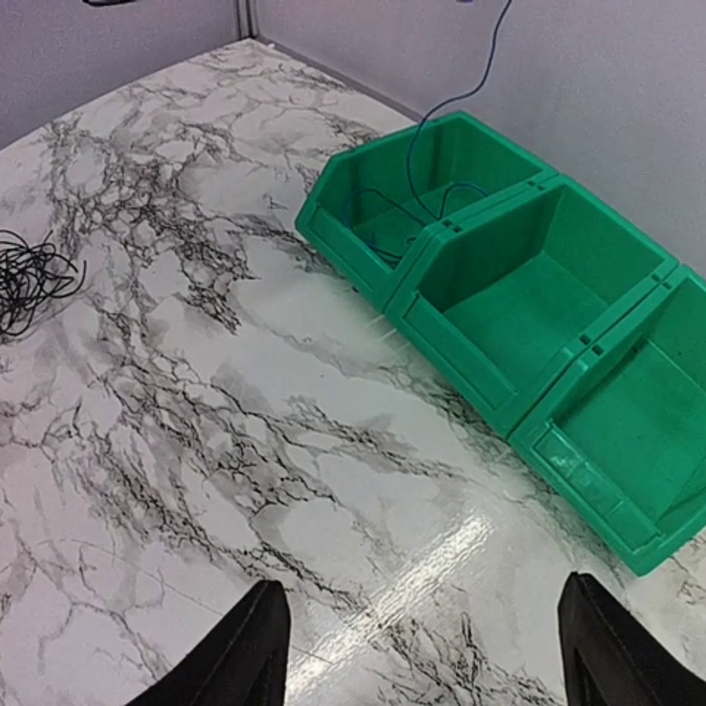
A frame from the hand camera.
How distant is the green three-compartment bin at [596, 352] from the gripper fingertips?
Answer: 22 centimetres, roughly.
